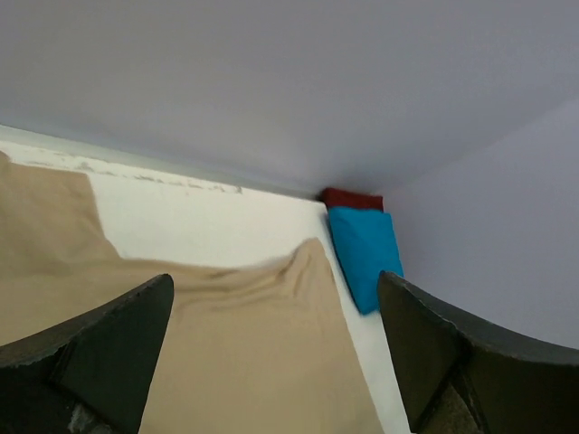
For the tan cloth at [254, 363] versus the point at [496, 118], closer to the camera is the tan cloth at [254, 363].
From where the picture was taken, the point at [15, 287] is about 11.4 inches away.
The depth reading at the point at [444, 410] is 3.4 inches.
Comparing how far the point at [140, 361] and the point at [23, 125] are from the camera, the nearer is the point at [140, 361].
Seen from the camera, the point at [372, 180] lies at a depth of 31.8 inches.
